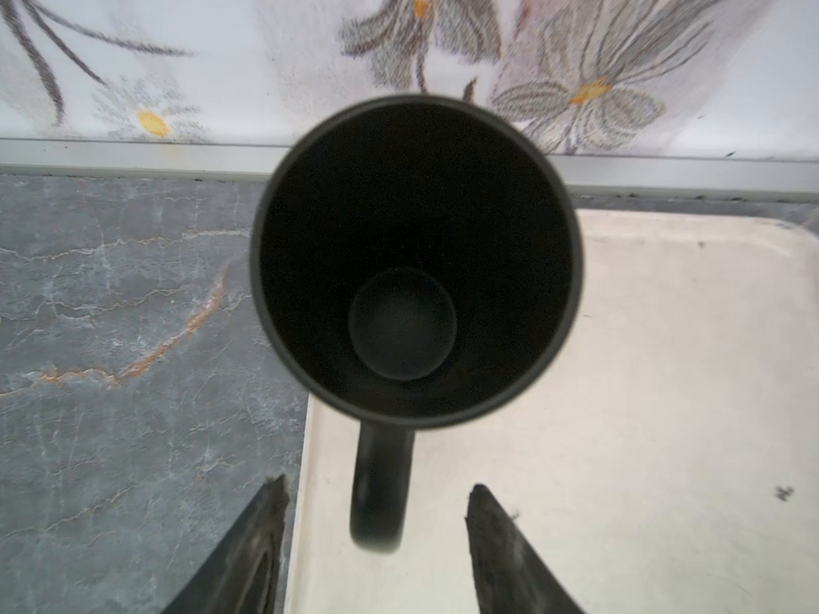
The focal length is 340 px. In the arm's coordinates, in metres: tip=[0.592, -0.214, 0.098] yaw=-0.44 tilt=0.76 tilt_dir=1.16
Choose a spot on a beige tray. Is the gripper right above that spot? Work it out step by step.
Beige tray: pixel (689, 406)
Going straight down, the gripper lands at: (372, 501)
Offset right in the picture ≈ 0.158 m
Offset up in the picture ≈ 0.024 m
Picture right, in the arm's axes = (cos(yaw), sin(yaw)) = (cos(-0.44), sin(-0.44)) = (0.905, -0.426)
Picture up, in the arm's axes = (-sin(yaw), cos(yaw)) = (0.426, 0.905)
Move = offset right * picture right + offset up * picture up = 0.158 * (0.905, -0.426) + 0.024 * (0.426, 0.905) = (0.153, -0.046) m
New position = tip + move = (0.592, -0.214) + (0.153, -0.046) = (0.745, -0.260) m
Length of the move = sqrt(0.153^2 + (-0.046)^2) = 0.160 m
Lined up (within 0.02 m)? 0.160 >= 0.02, so no
